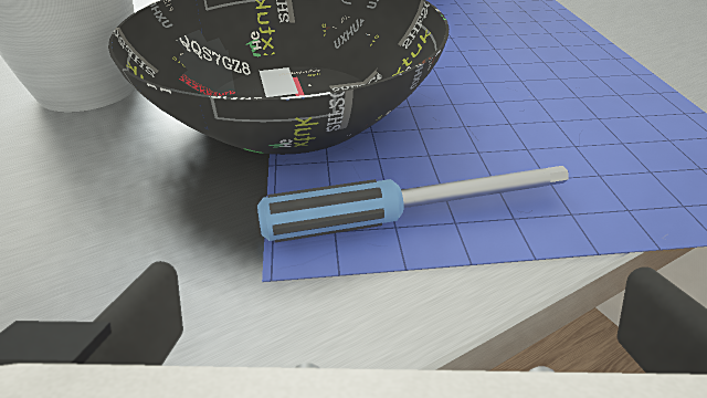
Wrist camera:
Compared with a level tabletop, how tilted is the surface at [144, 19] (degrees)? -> Approximately 76°
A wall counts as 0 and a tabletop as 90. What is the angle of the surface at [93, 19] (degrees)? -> Approximately 8°
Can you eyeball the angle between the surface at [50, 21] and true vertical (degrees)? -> Approximately 7°
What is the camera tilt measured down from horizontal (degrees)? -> Approximately 39°
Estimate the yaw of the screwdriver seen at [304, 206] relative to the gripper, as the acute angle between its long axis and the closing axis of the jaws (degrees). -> Approximately 14°
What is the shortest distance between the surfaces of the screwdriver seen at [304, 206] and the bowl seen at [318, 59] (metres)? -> Approximately 0.029 m
